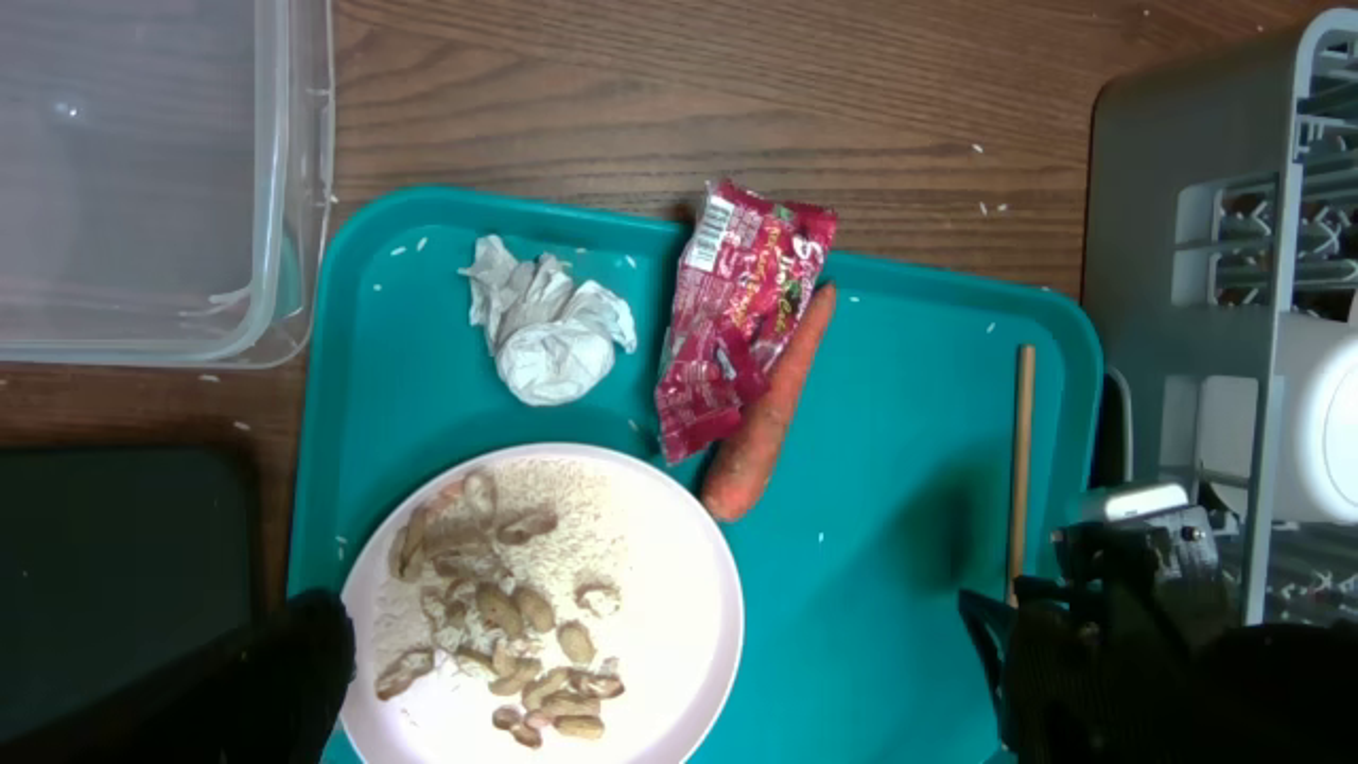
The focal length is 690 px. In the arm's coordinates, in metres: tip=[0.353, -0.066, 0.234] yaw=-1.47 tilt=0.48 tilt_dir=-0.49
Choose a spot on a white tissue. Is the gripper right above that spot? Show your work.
White tissue: pixel (554, 325)
Spot straight below the gripper: (536, 423)
Error right in the picture ≈ 0.006 m
Error up in the picture ≈ 0.046 m
Picture right, in the arm's axes = (cos(yaw), sin(yaw)) = (cos(-1.47), sin(-1.47)) = (0.101, -0.995)
Picture up, in the arm's axes = (-sin(yaw), cos(yaw)) = (0.995, 0.101)
Move = error right * picture right + error up * picture up = 0.006 * (0.101, -0.995) + 0.046 * (0.995, 0.101) = (0.046, -0.001) m
New position = tip + move = (0.353, -0.066) + (0.046, -0.001) = (0.399, -0.067) m
Length of the move = sqrt(0.046^2 + (-0.001)^2) = 0.046 m
Lined up (within 0.02 m)? 0.046 >= 0.02, so no
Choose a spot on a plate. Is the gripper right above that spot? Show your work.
Plate: pixel (675, 633)
Spot straight below the gripper: (536, 423)
Error right in the picture ≈ 0.068 m
Error up in the picture ≈ -0.105 m
Picture right, in the arm's axes = (cos(yaw), sin(yaw)) = (cos(-1.47), sin(-1.47)) = (0.101, -0.995)
Picture up, in the arm's axes = (-sin(yaw), cos(yaw)) = (0.995, 0.101)
Move = error right * picture right + error up * picture up = 0.068 * (0.101, -0.995) + (-0.105) * (0.995, 0.101) = (-0.098, -0.078) m
New position = tip + move = (0.353, -0.066) + (-0.098, -0.078) = (0.255, -0.144) m
Length of the move = sqrt((-0.098)^2 + (-0.078)^2) = 0.125 m
Lined up (within 0.02 m)? 0.125 >= 0.02, so no
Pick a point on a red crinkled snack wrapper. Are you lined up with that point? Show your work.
Red crinkled snack wrapper: pixel (756, 251)
Spot straight below the gripper: (536, 423)
Error right in the picture ≈ 0.098 m
Error up in the picture ≈ 0.082 m
Picture right, in the arm's axes = (cos(yaw), sin(yaw)) = (cos(-1.47), sin(-1.47)) = (0.101, -0.995)
Picture up, in the arm's axes = (-sin(yaw), cos(yaw)) = (0.995, 0.101)
Move = error right * picture right + error up * picture up = 0.098 * (0.101, -0.995) + 0.082 * (0.995, 0.101) = (0.091, -0.089) m
New position = tip + move = (0.353, -0.066) + (0.091, -0.089) = (0.444, -0.155) m
Length of the move = sqrt(0.091^2 + (-0.089)^2) = 0.127 m
Lined up (within 0.02 m)? 0.127 >= 0.02, so no
